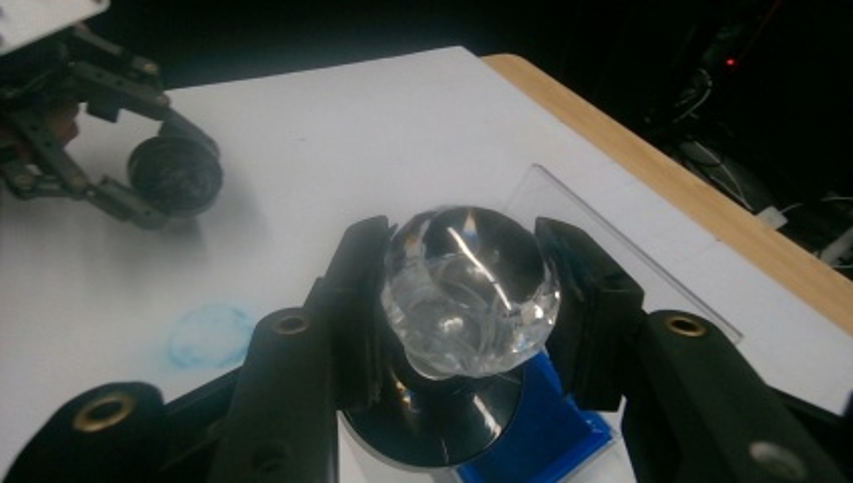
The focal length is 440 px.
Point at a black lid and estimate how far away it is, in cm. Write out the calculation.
Location: (176, 176)
Opposite edges: (153, 206), (194, 144)
Span in pixels = √((194 - 153)² + (206 - 144)²) = 74 px
Real span ≈ 4.8 cm
Distance from the camera = focal length · real span / span in pixels = 440 · 4.8 / 74 = 28.5 cm
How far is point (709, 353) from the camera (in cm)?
6.3
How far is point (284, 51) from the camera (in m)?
0.649
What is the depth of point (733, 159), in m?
1.711
